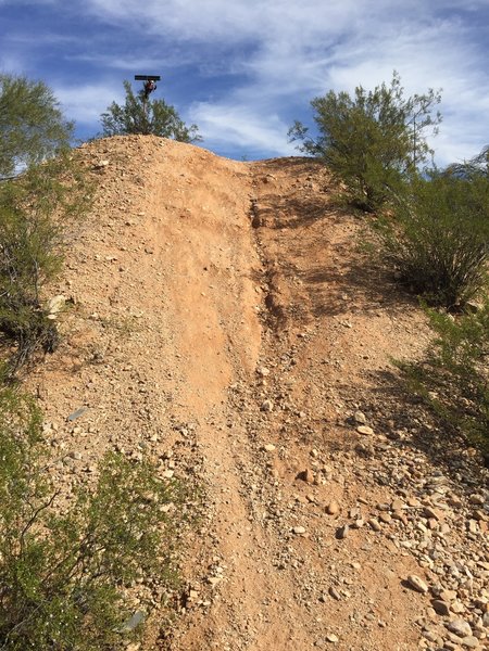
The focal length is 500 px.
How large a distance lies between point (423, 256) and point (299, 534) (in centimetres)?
505

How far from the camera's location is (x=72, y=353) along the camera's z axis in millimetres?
6367

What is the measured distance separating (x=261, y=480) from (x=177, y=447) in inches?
38.1

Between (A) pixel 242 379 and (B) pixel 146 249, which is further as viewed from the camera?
(B) pixel 146 249

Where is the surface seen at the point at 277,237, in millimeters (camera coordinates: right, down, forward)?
(645, -1724, 9727)

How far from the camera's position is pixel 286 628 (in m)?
3.64

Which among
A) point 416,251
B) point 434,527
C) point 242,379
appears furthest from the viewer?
point 416,251

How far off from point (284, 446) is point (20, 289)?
12.6 feet

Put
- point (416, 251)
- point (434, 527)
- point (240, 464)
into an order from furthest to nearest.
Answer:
point (416, 251), point (240, 464), point (434, 527)

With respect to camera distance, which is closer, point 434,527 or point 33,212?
point 434,527

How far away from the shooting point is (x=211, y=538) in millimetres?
4387

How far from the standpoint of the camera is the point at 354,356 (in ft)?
21.4

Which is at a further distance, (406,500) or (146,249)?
(146,249)

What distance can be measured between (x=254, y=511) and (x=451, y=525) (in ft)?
5.71

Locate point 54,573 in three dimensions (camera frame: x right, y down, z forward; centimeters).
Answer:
(-121, 158, 319)

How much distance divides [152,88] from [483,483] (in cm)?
1208

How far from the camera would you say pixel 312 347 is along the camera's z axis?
6824mm

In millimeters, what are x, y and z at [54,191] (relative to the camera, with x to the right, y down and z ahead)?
(-2949, -2087, 7770)

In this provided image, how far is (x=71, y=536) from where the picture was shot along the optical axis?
3121 millimetres

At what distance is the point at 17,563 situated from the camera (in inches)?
113

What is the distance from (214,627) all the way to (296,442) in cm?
218

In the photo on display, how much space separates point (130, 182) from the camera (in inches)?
396

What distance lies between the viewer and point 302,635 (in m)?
3.57
